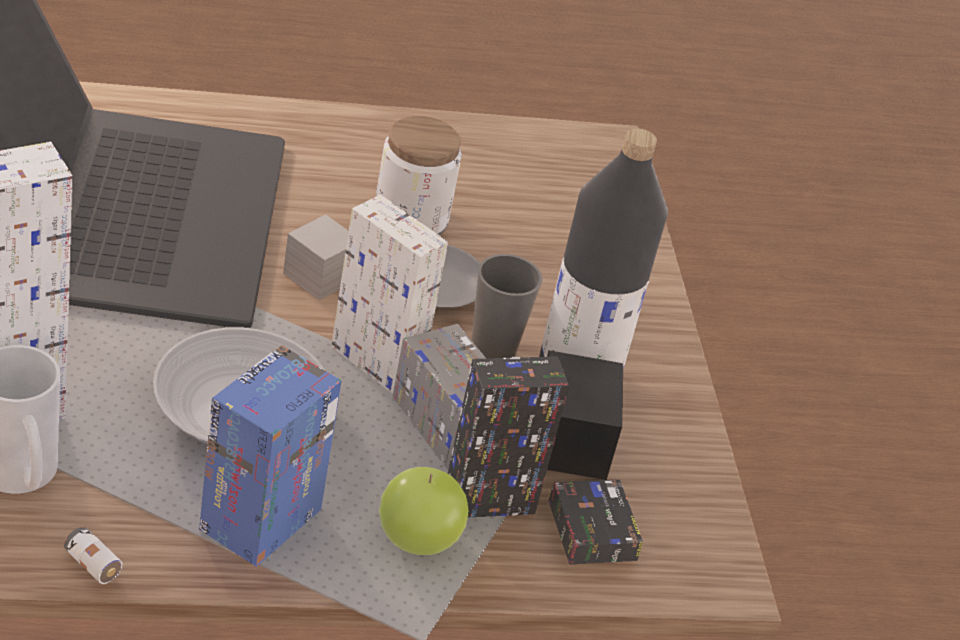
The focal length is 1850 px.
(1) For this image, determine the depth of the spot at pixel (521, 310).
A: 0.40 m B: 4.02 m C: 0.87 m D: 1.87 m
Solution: D: 1.87 m
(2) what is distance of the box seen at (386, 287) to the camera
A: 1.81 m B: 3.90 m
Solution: A: 1.81 m
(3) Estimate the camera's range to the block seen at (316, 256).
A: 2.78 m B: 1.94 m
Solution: B: 1.94 m
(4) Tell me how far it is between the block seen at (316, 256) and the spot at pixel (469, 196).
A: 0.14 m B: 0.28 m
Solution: B: 0.28 m
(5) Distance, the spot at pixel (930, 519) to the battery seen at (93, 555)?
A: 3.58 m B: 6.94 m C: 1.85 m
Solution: C: 1.85 m
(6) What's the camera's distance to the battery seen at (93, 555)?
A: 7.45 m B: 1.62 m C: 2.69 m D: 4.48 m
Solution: B: 1.62 m
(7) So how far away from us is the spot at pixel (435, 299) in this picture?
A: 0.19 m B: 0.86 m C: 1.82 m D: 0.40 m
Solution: C: 1.82 m
